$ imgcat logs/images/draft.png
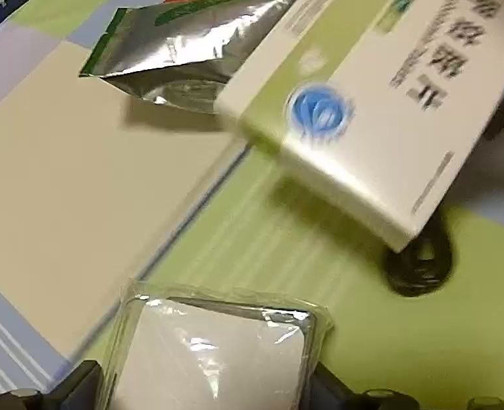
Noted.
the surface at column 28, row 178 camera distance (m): 0.249
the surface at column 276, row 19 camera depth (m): 0.208
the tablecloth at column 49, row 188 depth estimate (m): 0.243
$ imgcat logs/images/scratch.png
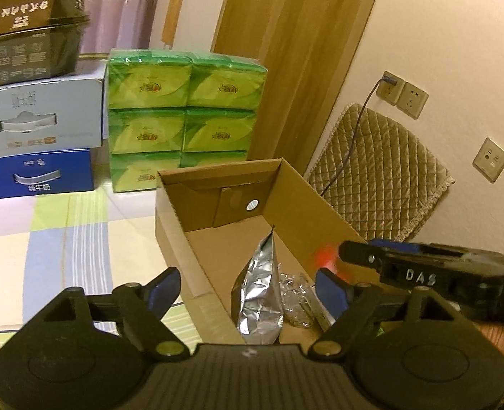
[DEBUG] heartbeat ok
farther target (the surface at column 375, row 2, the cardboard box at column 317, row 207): surface at column 375, row 2
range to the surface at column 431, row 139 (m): 0.626
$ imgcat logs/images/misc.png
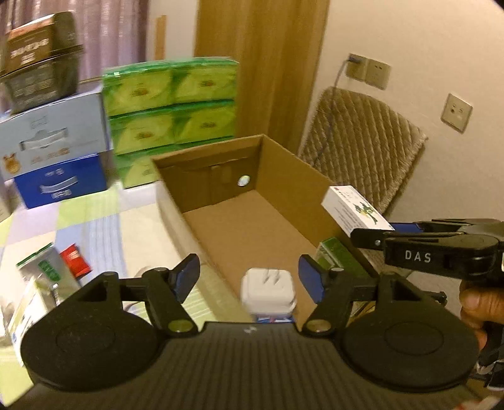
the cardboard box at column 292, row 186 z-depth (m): 0.406
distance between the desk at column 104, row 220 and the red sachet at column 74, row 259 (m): 0.108
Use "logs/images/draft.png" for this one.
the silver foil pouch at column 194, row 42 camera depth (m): 0.211
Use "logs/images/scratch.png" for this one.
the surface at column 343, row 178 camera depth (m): 0.837
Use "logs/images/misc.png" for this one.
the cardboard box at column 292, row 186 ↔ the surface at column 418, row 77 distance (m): 0.562
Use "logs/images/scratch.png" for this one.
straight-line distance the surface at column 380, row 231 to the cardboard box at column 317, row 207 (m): 0.442
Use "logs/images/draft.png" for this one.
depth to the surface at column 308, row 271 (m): 0.195
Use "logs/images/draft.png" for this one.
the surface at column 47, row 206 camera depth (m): 0.235
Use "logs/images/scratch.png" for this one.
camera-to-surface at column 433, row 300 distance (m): 0.077
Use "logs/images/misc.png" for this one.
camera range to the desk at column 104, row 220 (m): 0.384
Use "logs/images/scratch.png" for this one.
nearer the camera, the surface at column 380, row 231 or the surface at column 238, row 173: surface at column 238, row 173
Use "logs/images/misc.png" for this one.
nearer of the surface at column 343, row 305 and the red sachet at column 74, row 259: surface at column 343, row 305
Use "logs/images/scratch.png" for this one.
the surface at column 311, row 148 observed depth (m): 1.004
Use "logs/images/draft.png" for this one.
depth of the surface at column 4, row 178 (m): 0.252
